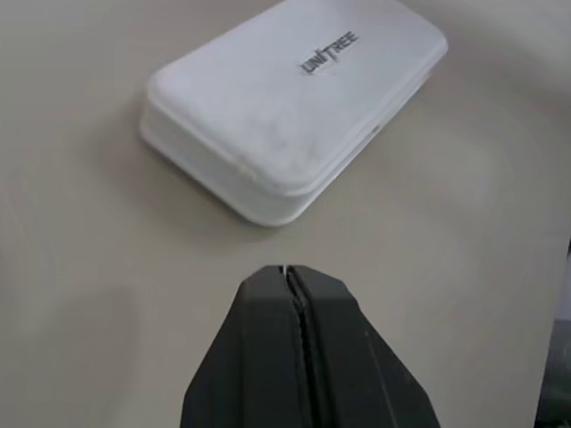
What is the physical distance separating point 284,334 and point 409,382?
0.056ft

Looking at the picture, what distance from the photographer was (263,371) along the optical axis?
0.062 m

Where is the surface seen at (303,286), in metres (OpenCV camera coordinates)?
(0.003, 0.011, 0.080)

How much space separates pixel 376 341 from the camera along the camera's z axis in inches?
2.78

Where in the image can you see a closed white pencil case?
(292, 94)

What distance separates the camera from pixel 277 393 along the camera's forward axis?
6.0 cm

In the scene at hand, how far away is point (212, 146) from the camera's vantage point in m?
0.173

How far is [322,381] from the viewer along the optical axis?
6.3 cm

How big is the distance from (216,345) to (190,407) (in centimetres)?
1.1

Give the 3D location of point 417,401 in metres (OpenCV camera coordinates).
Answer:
(0.016, 0.023, 0.063)

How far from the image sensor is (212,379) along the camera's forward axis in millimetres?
64

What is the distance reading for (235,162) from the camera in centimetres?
17.1

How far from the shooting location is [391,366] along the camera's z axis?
67 millimetres
